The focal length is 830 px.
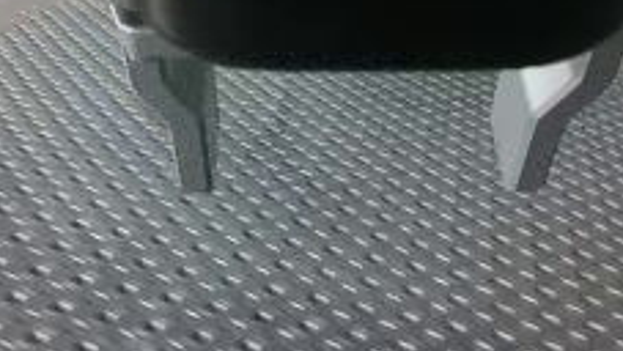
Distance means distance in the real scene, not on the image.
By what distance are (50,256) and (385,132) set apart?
0.766 ft

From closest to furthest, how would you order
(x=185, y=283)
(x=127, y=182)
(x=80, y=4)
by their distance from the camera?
(x=185, y=283), (x=127, y=182), (x=80, y=4)

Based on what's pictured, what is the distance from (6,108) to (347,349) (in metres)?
0.277

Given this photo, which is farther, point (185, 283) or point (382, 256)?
point (382, 256)

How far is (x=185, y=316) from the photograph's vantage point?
13.66 inches

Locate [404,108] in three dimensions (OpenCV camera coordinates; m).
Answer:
(0.063, -0.045, 0.563)

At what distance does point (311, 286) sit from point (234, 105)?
198mm

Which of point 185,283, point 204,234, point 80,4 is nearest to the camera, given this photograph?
point 185,283

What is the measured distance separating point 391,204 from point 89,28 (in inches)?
12.36

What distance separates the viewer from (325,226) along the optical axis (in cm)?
41.9

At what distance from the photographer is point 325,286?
1.231ft

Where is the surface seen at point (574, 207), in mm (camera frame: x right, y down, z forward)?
(145, 17, 464)

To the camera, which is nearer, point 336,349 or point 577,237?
point 336,349

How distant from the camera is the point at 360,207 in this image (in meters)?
0.440

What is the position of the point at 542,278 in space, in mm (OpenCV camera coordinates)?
(109, 49, 400)

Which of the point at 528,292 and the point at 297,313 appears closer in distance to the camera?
the point at 297,313

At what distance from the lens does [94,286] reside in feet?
1.172

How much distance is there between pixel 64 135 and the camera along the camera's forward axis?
475mm

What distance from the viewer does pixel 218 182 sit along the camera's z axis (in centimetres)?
44.6

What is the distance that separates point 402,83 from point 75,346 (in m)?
0.347

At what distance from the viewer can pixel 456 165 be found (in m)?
0.495

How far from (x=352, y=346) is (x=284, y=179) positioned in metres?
0.138

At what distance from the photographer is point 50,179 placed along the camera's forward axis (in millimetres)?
431
